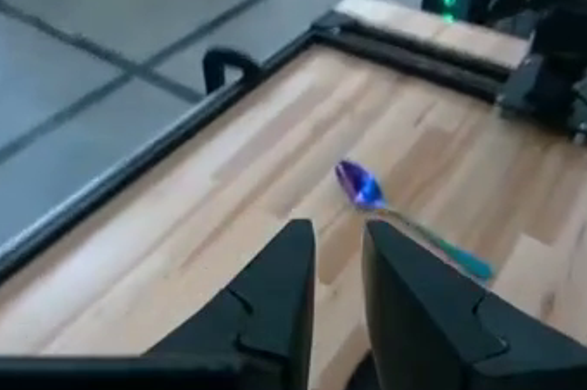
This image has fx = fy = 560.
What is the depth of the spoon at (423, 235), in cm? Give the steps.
Actual span ~ 20.2 cm
Edge pixels: (335, 167), (478, 278)
Span in the image = sqrt((478 - 335)**2 + (278 - 167)**2) = 181 px
Depth = focal length * actual span / span in the image = 560 * 20.2 / 181 = 62.5 cm
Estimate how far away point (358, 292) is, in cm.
55.7
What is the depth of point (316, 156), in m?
0.714
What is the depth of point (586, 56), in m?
0.676
